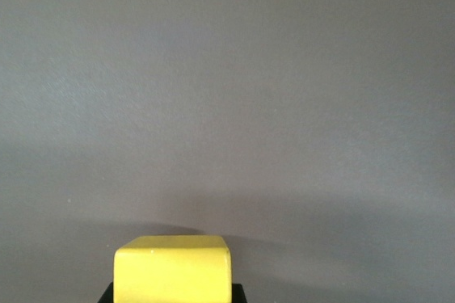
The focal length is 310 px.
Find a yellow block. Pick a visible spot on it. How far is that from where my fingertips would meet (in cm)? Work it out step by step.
Where the fingertips would meet: at (177, 300), depth ≈ 16.4 cm
Yellow block: at (172, 279), depth ≈ 13.6 cm
Ahead = object depth − fingertip depth = 13.6 − 16.4 = -2.8 cm
Right of the fingertips ≈ 0.0 cm
Down from the fingertips ≈ -2.0 cm
Straight-line distance = √(ahead² + right² + down²) = √((-2.8)² + 0.0² + (-2.0)²) = 3.4 cm
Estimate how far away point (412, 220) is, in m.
0.188
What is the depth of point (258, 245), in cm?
19.3
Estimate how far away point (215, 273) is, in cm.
13.6
